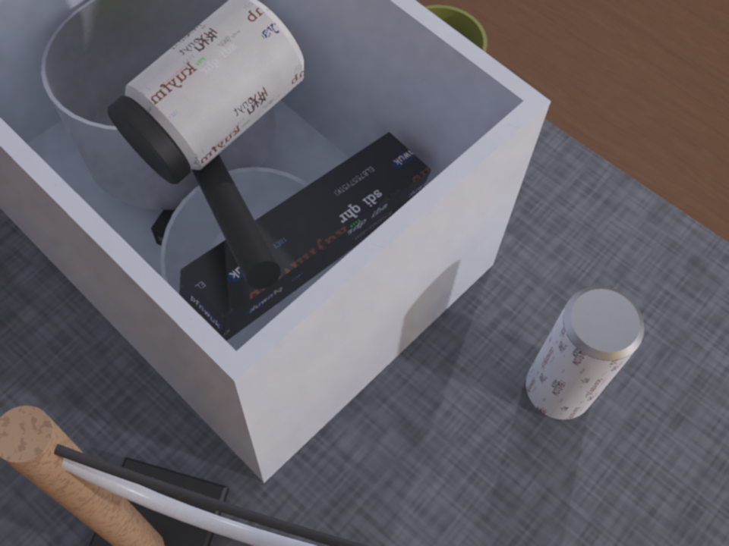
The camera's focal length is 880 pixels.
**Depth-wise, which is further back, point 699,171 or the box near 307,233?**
Farther: point 699,171

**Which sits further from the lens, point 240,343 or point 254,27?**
Point 240,343 is deeper.

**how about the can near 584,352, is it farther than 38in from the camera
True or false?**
false

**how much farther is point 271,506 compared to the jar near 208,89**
About 3.7in.

